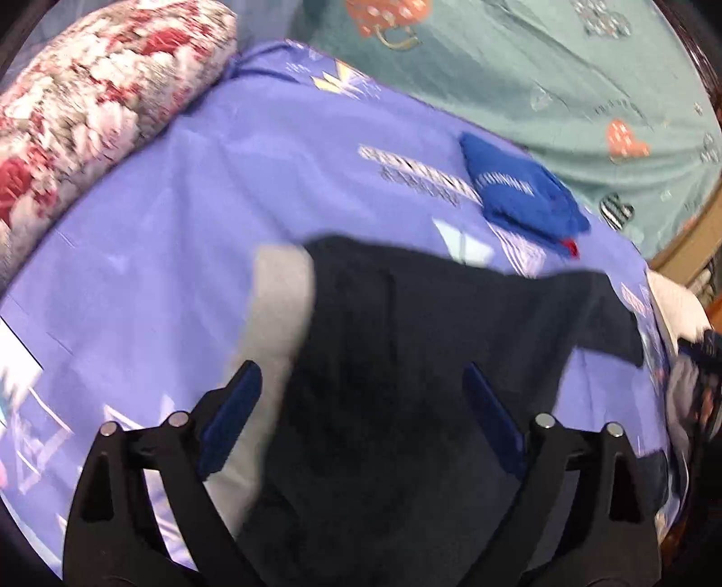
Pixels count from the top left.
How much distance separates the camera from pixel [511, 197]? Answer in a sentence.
The camera is separated from pixel [511, 197] by 31.8 cm.
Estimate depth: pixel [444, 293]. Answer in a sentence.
Along the camera's viewing axis, pixel [444, 293] is 21.0 cm out.
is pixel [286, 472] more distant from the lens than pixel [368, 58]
No.
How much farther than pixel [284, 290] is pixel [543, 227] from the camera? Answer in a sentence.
The depth offset of pixel [543, 227] relative to pixel [284, 290] is 15.9 cm.
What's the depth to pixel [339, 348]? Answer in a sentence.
Along the camera's viewing axis, pixel [339, 348] is 16.1 cm out.
